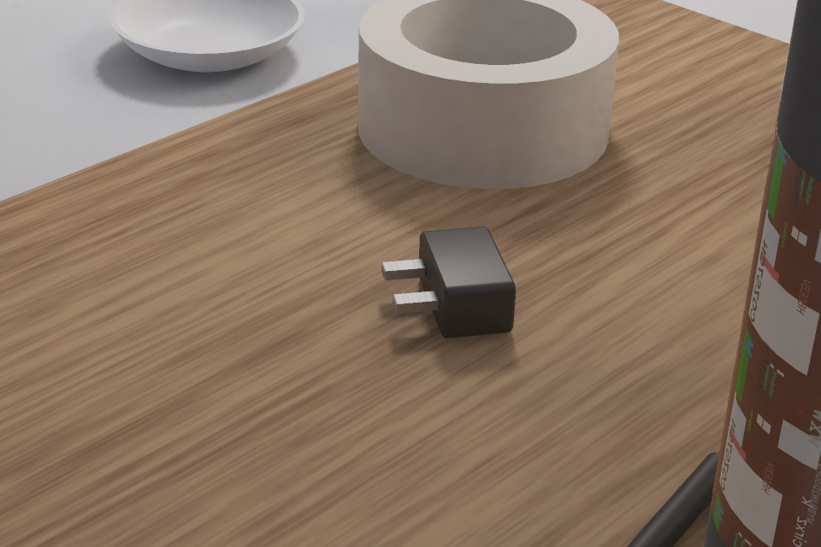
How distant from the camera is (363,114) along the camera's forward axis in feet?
2.12

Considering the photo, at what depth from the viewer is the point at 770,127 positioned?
679mm

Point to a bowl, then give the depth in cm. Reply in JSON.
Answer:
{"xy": [207, 31], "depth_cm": 74.8}

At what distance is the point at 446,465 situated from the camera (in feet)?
1.54

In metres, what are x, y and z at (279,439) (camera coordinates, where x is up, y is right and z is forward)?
(-0.053, -0.042, 0.478)

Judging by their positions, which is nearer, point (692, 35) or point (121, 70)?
point (121, 70)

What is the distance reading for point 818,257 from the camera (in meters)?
0.32

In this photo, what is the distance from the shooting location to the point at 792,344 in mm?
338

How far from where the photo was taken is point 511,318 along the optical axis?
52.7 centimetres

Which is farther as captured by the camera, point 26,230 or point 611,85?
point 611,85

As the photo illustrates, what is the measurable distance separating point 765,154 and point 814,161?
0.35 m

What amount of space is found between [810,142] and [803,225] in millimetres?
19

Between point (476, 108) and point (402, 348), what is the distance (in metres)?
0.13

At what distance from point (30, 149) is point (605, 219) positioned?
0.25m

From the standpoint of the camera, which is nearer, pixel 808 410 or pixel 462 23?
pixel 808 410

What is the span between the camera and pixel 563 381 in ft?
1.67

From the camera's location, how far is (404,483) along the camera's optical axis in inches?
18.18

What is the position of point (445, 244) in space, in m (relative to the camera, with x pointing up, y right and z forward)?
(0.010, 0.013, 0.542)
